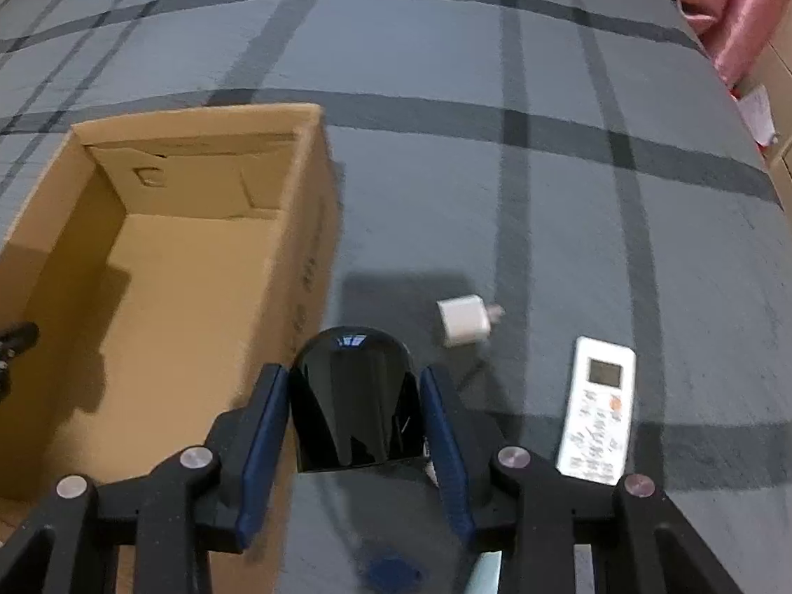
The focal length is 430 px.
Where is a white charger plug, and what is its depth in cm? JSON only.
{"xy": [461, 320], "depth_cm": 27.6}
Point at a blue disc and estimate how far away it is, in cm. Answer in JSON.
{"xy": [391, 574], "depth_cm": 20.9}
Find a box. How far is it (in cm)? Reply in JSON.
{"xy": [196, 269], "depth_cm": 33.4}
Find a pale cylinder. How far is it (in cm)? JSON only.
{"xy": [482, 583], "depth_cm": 19.2}
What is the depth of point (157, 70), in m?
0.50
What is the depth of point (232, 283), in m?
0.32
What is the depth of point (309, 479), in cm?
24.8
